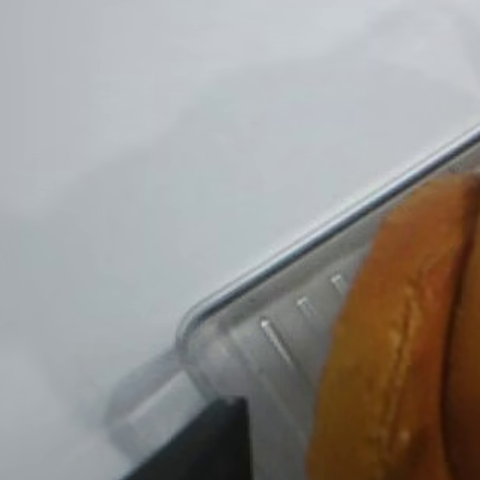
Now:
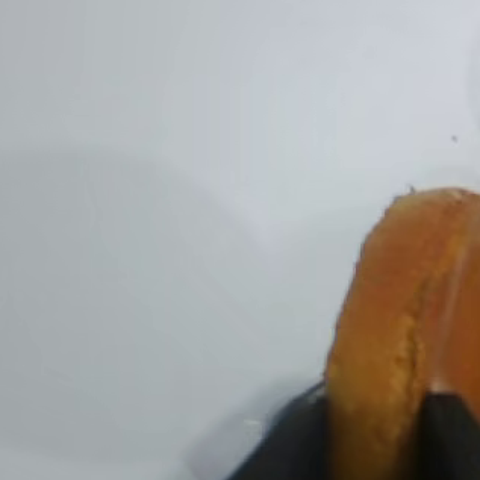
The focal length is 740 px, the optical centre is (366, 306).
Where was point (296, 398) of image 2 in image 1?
[229, 298]
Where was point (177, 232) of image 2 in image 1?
[62, 68]
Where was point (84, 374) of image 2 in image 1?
out of view
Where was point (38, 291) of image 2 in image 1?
out of view
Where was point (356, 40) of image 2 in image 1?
out of view
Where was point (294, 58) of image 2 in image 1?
out of view
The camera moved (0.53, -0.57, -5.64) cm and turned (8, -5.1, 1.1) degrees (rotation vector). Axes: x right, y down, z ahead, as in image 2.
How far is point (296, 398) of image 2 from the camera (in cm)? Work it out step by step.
Match in image 1: (229, 298)
Lens distortion: small
Corrected for the turn = (229, 298) rotated by (-8, 5.1, -1.1) degrees = (296, 403)
Parallax in y = 403 - 398 = 5 px, too small to triangulate
Estimated depth ~ 25.6 cm
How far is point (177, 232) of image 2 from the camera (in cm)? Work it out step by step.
Match in image 1: (62, 68)
Lens distortion: small
Corrected for the turn = (62, 68) rotated by (-8, 5.1, -1.1) degrees = (142, 188)
Parallax in y = 188 - 232 = -44 px
Pixels from centre = 188 - 306 = -118 px
Depth = (focal length * move down - pixels from centre * move ahead) / parallax = (740 * (-0.57) - (-118) * (-5.64)) / (-44) = (-421.8 - 665.52) / (-44) = -1087.32 / (-44) = 24.7 cm
